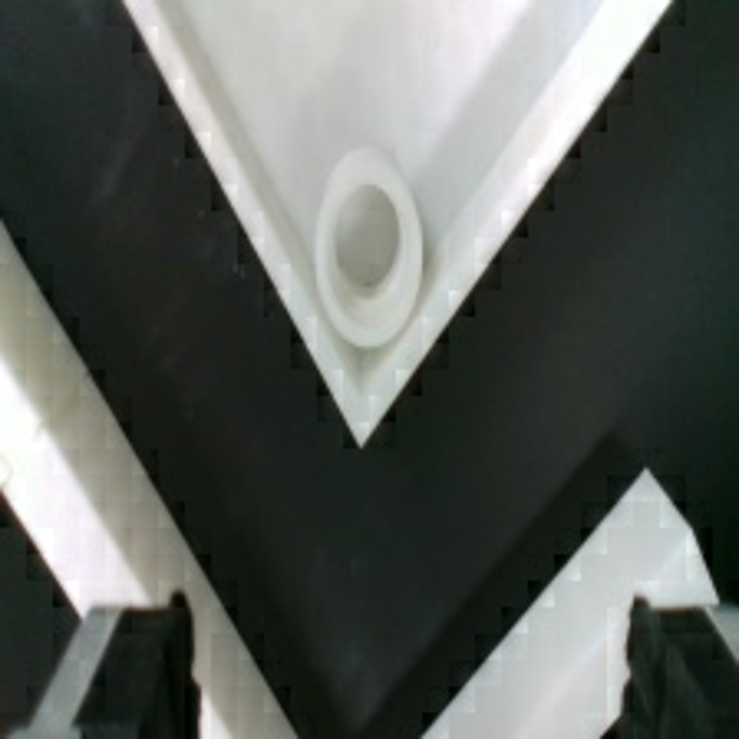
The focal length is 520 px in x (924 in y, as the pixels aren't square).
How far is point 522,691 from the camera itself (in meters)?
0.192

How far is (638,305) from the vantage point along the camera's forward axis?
7.42 inches

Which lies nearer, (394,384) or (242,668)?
(394,384)

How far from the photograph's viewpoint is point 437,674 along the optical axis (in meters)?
0.211

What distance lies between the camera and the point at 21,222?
176 mm

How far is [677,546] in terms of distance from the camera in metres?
0.180

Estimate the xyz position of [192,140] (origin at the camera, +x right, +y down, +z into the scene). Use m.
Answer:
(-0.060, -0.042, 0.173)

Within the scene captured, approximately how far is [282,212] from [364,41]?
0.041 metres

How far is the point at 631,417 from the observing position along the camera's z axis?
195mm

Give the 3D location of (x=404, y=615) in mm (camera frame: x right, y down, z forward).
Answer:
(12, 56, 206)

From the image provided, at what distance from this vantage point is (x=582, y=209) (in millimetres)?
182

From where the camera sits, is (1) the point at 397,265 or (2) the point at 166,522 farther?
(2) the point at 166,522

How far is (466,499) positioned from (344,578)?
0.050 m

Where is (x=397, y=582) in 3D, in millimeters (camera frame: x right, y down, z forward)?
(9, 48, 203)

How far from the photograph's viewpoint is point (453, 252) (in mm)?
161

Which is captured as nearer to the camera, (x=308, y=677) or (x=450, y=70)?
(x=450, y=70)

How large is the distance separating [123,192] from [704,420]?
0.214m

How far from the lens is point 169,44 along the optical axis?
14.3cm

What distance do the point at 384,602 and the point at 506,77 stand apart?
0.117 meters

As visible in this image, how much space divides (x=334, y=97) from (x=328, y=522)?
0.288 feet

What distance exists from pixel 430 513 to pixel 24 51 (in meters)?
0.163
